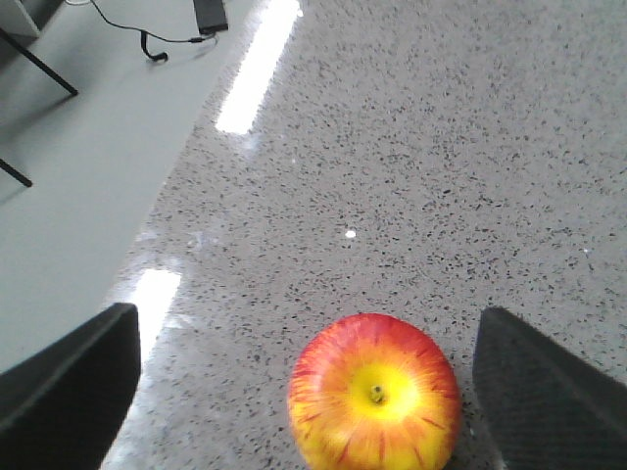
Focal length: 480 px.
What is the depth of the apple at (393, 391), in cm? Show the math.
True span ~ 7.1 cm
Edges: (288, 391), (458, 391)
Span in pixels = 458 - 288 = 170 px
Distance from the camera = focal length * true span / span in pixels = 480 * 7.1 / 170 = 20.0 cm
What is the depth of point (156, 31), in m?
1.690
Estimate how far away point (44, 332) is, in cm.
118.8
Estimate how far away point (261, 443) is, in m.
0.246
